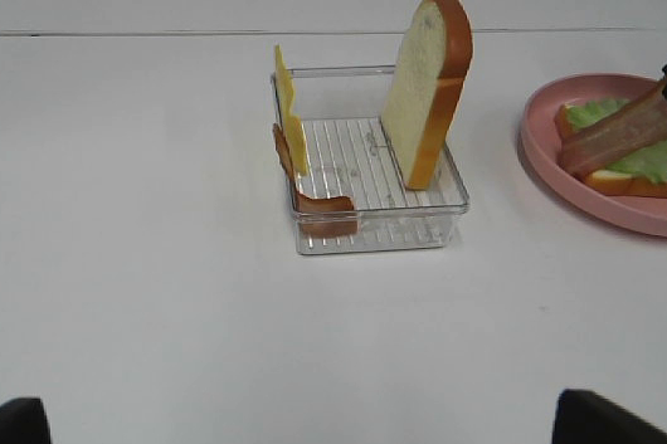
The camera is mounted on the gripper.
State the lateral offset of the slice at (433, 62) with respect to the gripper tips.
Right: 105 mm
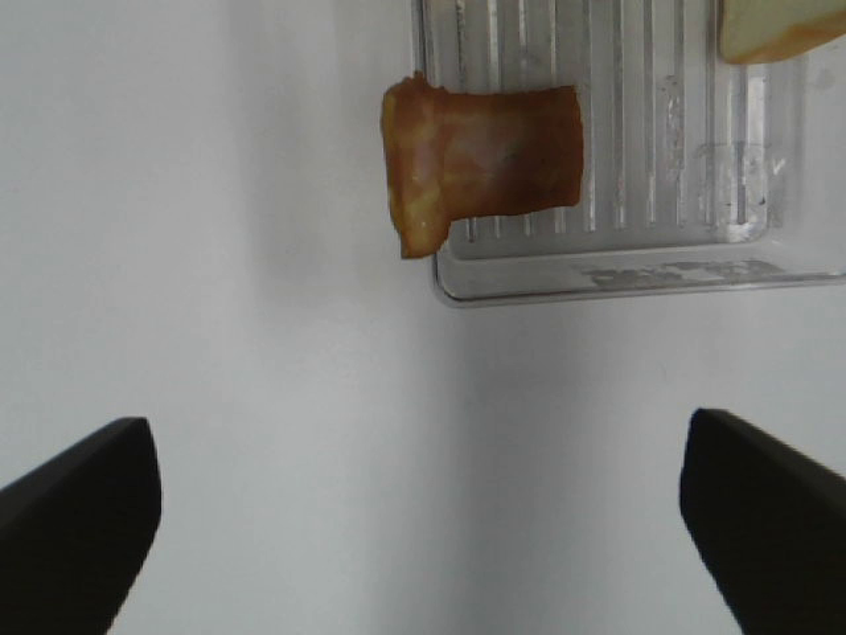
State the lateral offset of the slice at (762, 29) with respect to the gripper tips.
Right: 108 mm
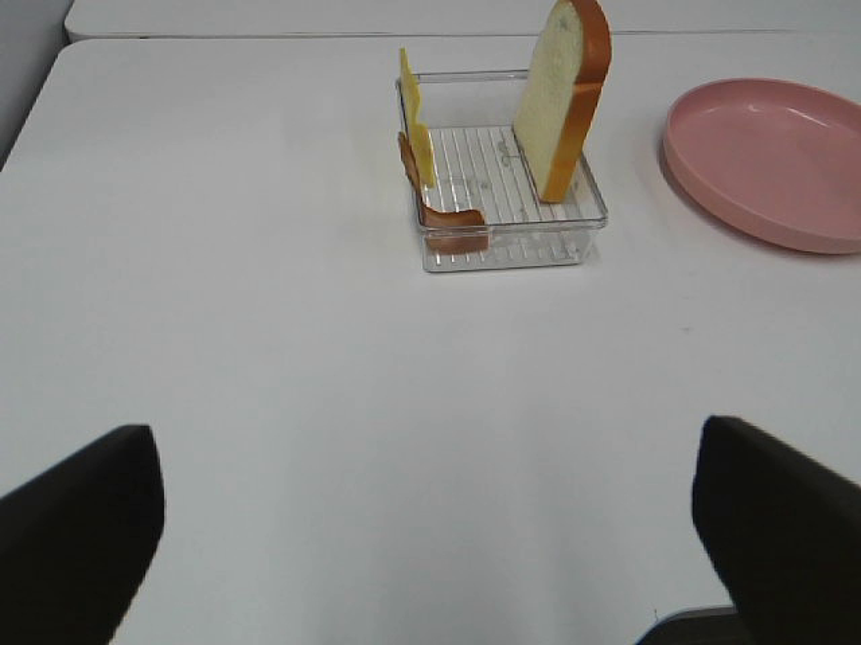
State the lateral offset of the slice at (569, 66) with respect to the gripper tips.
Right: 105 mm
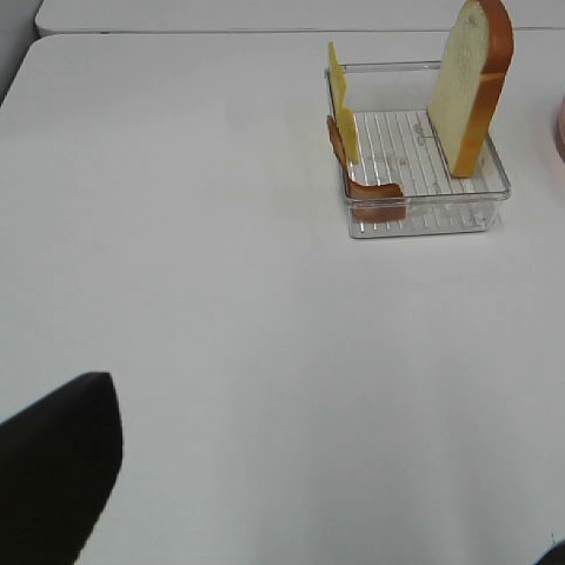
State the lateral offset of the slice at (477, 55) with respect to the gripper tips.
Right: 105 mm
